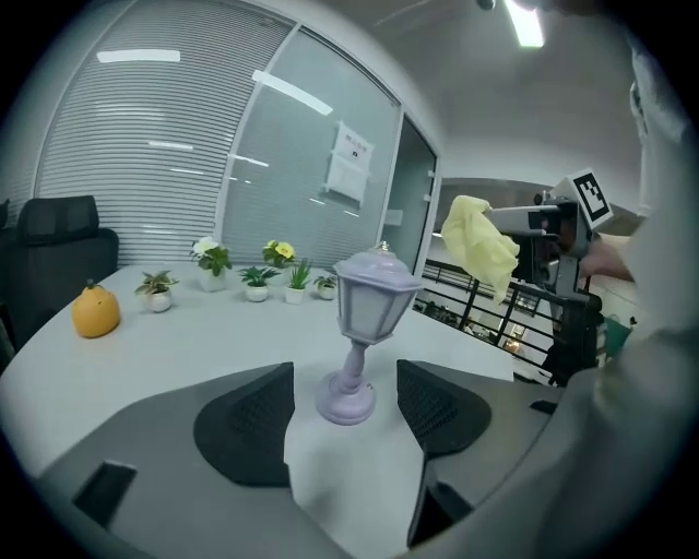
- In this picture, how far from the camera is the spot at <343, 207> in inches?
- Approximately 42.7 inches
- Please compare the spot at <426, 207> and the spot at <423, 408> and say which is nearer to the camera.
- The spot at <423, 408>
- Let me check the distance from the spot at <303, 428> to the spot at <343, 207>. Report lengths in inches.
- Approximately 45.5 inches
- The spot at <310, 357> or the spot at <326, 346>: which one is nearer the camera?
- The spot at <310, 357>
